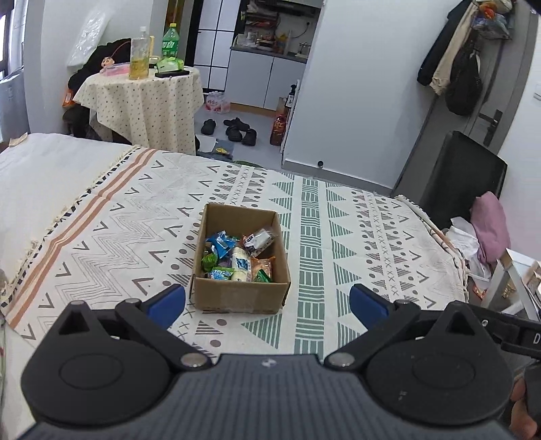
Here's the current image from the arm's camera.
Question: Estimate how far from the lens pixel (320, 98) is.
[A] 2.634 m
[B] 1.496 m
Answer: B

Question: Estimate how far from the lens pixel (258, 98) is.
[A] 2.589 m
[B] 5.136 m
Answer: A

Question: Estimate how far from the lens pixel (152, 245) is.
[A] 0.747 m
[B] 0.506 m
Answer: B

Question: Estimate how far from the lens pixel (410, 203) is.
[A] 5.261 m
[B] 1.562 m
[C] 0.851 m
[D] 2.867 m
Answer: C

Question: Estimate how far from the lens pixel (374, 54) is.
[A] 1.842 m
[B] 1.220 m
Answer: B

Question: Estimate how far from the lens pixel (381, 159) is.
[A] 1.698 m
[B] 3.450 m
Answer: A

